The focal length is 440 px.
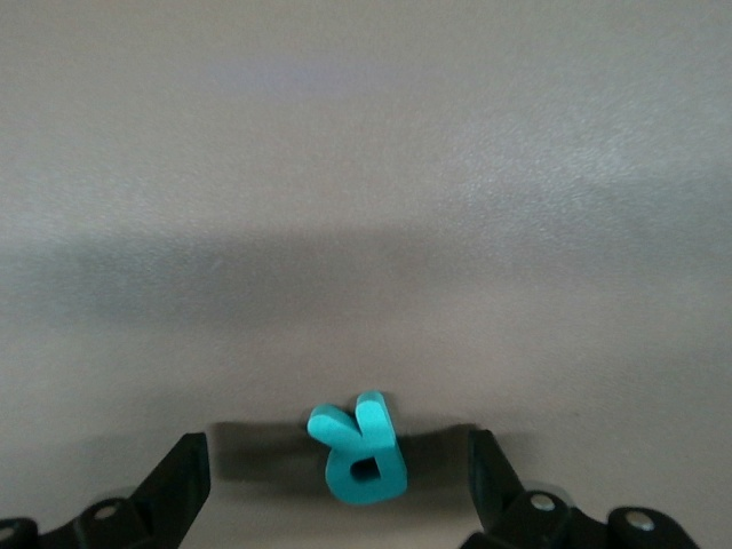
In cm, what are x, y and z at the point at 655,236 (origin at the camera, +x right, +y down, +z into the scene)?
(9.2, -1.3, 14.0)

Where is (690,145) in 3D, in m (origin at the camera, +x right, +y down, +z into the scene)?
(0.101, -0.041, 0.137)

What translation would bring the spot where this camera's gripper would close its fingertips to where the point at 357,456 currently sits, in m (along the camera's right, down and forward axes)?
(0.007, -0.001, -0.021)

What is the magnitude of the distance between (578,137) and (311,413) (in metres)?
0.123

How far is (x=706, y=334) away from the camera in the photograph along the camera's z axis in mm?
143

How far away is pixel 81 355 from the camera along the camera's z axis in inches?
5.98

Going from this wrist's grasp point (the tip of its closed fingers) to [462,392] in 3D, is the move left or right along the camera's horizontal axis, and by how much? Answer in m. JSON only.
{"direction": "right", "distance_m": 0.042}

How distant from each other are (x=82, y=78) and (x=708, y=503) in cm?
25.1

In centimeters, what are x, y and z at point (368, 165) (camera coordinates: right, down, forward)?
(0.0, -3.5, 14.1)

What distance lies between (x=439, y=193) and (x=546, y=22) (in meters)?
0.061

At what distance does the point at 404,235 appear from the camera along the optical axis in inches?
5.64

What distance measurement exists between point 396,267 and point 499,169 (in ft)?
0.147

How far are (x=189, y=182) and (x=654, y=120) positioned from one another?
0.149 meters

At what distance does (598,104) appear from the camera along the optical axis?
0.137 meters

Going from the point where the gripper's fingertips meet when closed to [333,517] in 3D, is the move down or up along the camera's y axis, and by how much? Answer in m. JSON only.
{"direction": "down", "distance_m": 0.025}

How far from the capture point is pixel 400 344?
14.7cm

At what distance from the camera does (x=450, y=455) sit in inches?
5.93

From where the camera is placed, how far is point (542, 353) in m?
0.146

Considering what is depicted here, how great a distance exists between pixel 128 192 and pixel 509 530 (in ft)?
0.479

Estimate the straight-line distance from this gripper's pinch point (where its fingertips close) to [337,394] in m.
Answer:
0.024

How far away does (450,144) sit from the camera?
14.0 cm

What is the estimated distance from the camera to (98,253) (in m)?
0.148
